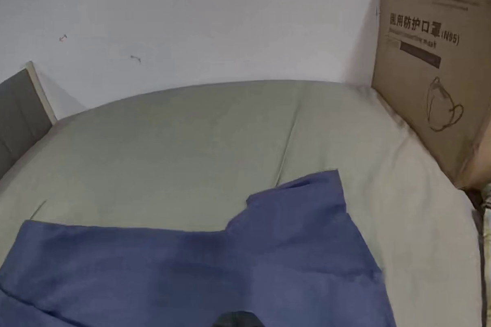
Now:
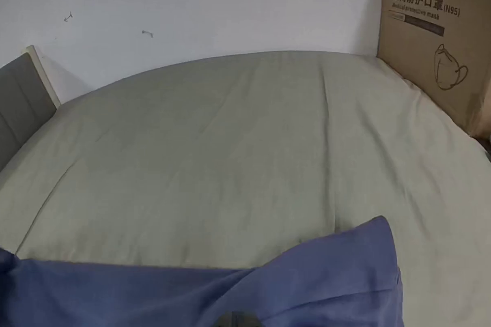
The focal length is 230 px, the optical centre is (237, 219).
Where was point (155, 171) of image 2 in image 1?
[101, 226]
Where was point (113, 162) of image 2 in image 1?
[74, 207]
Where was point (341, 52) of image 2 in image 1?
[331, 81]
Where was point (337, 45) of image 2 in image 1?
[327, 74]
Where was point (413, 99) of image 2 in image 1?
[395, 143]
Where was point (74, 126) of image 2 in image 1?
[58, 154]
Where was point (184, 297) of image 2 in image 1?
out of view
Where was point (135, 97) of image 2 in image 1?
[114, 129]
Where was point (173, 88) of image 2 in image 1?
[147, 123]
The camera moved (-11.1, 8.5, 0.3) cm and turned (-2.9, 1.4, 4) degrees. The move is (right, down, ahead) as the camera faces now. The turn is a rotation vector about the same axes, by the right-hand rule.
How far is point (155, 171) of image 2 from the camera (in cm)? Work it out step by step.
Match in image 1: (101, 226)
Lens distortion: too large to triangulate
Depth ≈ 33.9 cm
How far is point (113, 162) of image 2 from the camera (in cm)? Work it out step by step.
Match in image 1: (74, 207)
Lens distortion: too large to triangulate
Depth ≈ 37.8 cm
